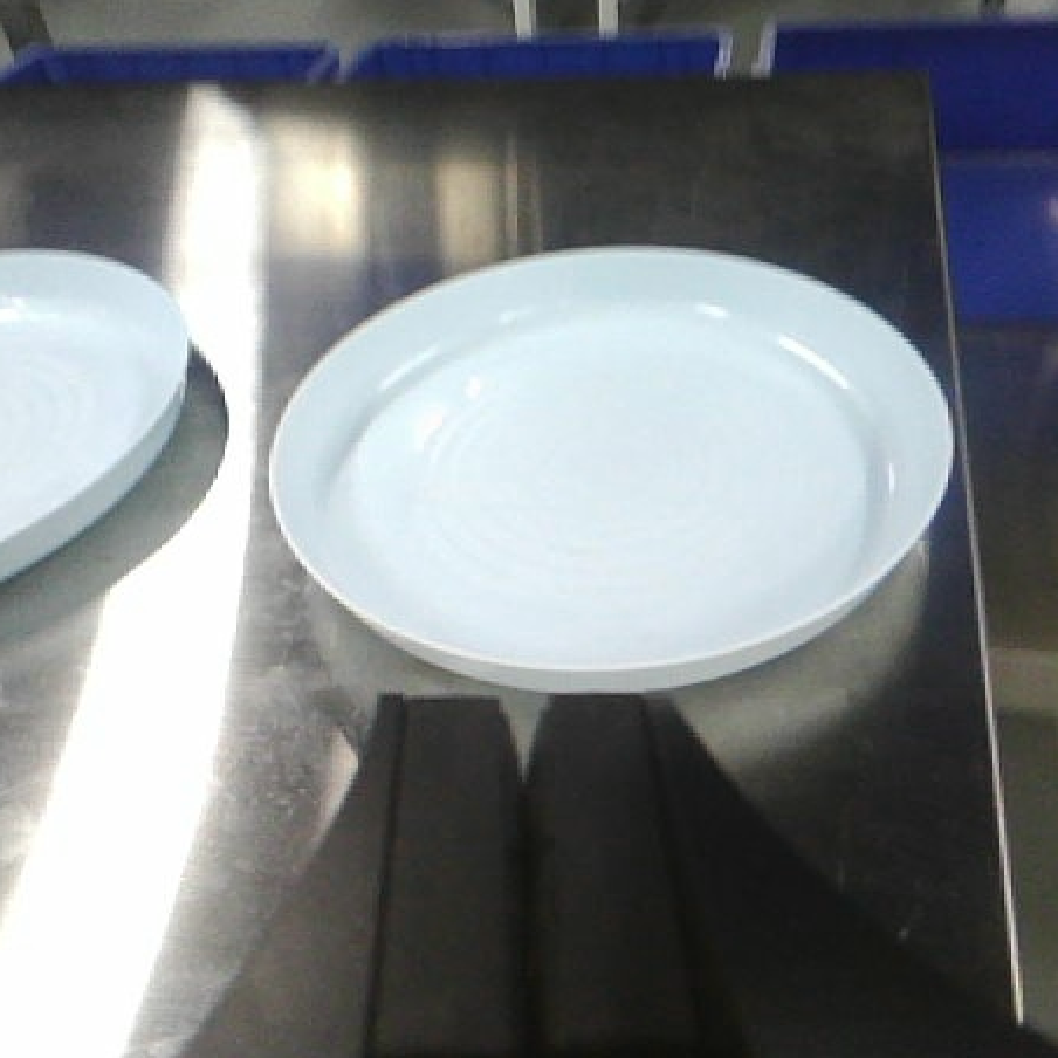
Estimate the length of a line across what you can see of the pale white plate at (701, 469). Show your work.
Real span ≈ 18.0 cm
Endpoints: (270, 469), (949, 469)
Span in the image = 949 - 270 = 679 px
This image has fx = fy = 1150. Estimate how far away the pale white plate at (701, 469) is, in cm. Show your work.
Distance from the camera = focal length · real span / span in the image = 1150 · 18.0 / 679 = 30.5 cm
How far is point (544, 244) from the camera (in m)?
0.442
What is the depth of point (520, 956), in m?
0.077
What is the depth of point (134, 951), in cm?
23.8
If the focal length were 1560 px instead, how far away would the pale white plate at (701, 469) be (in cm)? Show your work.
Distance from the camera = focal length · real span / span in the image = 1560 · 18.0 / 679 = 41.4 cm
